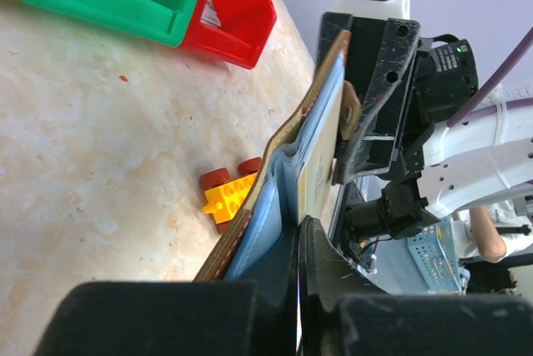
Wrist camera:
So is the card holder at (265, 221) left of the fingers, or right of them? left
